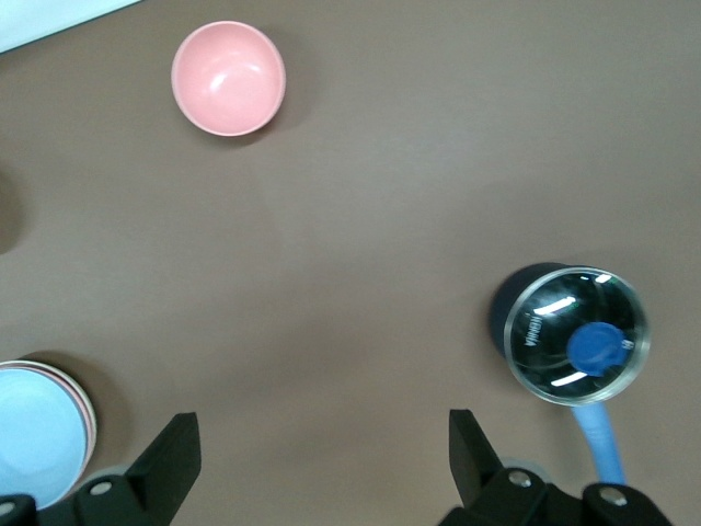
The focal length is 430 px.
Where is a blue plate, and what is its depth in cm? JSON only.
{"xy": [42, 426], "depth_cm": 59.4}
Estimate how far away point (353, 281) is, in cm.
59.1
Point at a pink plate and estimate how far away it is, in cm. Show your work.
Location: (227, 76)
Endpoints: (171, 78), (285, 78)
Size in pixels = 285 - 171 = 114 px
Actual size: about 14.2 cm
Depth = focal length * actual size / size in pixels = 430 * 14.2 / 114 = 53.6 cm
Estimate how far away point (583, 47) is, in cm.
54.7
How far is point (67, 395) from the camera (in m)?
0.585
